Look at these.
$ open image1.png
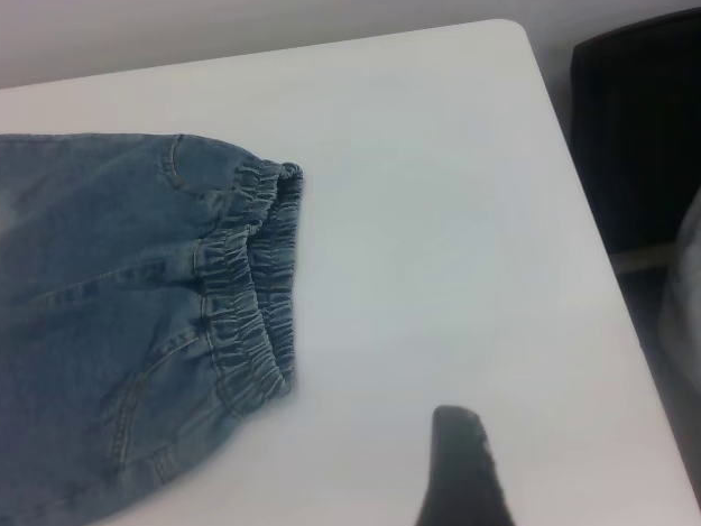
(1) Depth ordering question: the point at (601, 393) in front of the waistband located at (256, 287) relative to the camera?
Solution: yep
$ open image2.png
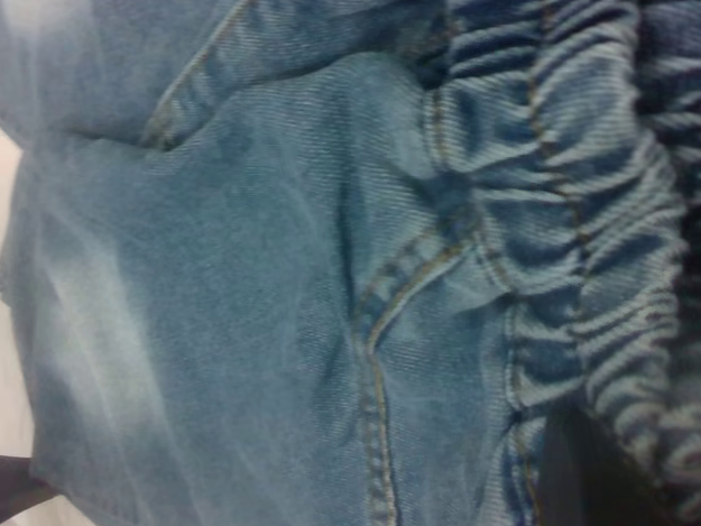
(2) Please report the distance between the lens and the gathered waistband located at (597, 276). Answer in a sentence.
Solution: Looking through the camera, the gathered waistband located at (597, 276) is about 5.0 inches away.
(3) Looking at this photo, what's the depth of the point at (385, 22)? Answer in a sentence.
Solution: The camera sees the point at (385, 22) at a depth of 6.0 inches.
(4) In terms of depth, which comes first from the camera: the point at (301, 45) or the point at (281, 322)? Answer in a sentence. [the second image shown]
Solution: Of the point at (301, 45) and the point at (281, 322), the lower depth value goes to the point at (301, 45).
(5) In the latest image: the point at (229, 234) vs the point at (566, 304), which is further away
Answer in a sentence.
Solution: Of the point at (229, 234) and the point at (566, 304), the more remote from the camera is the point at (229, 234).
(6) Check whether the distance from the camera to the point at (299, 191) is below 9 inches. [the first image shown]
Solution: nope
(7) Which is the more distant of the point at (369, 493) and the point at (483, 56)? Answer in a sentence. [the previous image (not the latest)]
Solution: Of the point at (369, 493) and the point at (483, 56), the camera is farther from the point at (483, 56).
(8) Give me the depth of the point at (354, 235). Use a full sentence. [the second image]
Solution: The camera's distance to the point at (354, 235) comes out to 6.7 inches.
